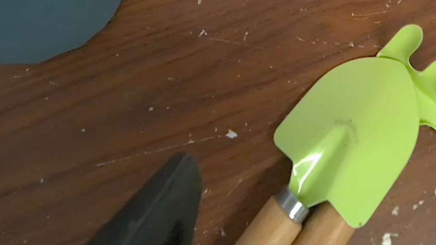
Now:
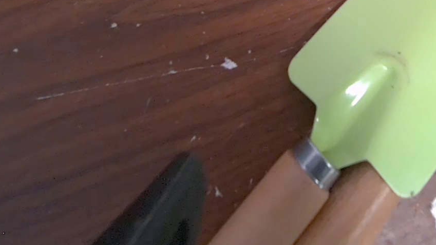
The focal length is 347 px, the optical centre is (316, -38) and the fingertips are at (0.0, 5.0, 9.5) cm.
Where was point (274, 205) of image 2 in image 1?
[262, 237]
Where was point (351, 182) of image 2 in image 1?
[317, 217]
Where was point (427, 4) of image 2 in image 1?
[371, 83]
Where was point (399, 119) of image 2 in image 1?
[351, 170]
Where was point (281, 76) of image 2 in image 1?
[269, 141]
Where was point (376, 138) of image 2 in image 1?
[335, 184]
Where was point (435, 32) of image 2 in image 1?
[376, 104]
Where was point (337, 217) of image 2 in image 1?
[307, 244]
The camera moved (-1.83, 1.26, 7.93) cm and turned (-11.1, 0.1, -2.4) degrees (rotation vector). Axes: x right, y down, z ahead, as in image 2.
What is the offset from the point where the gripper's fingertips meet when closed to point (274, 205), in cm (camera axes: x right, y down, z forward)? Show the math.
In image 1: (262, 237)
Lens distortion: small, but non-square pixels can throw off triangulation
Depth by eye: about 13.0 cm
Right of the camera: about -1.6 cm
Down from the camera: about 8.5 cm
Offset = (right, down, depth) - fingertips = (-1.6, 8.5, 13.0) - (0.0, 5.0, 9.5) = (-1.6, 3.5, 3.5) cm
Between the fingers? no
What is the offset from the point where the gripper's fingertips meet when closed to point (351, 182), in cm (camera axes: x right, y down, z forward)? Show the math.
In image 1: (317, 217)
Lens distortion: small, but non-square pixels can throw off triangulation
Depth by eye: about 13.5 cm
Right of the camera: about 1.4 cm
Down from the camera: about 8.0 cm
Offset = (right, down, depth) - fingertips = (1.4, 8.0, 13.5) - (0.0, 5.0, 9.5) = (1.4, 3.0, 4.0) cm
Between the fingers? no
